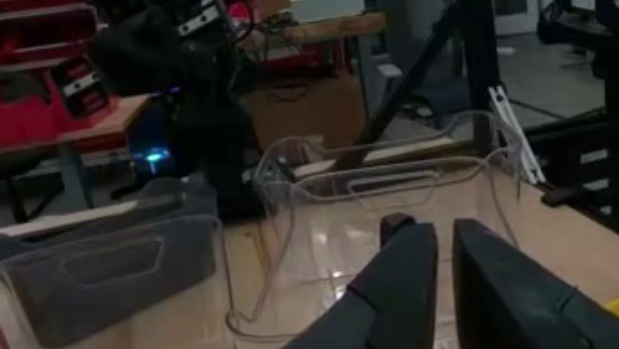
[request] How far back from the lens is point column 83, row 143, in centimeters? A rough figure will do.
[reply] Close to 243cm.
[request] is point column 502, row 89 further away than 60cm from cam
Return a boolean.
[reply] True
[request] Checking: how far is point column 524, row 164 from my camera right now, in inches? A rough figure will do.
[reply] Estimated at 28in.
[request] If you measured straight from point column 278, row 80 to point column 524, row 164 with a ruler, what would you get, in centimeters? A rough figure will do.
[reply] About 188cm, straight-line.
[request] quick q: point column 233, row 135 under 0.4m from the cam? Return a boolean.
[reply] False
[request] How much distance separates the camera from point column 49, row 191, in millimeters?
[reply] The depth is 3427mm.
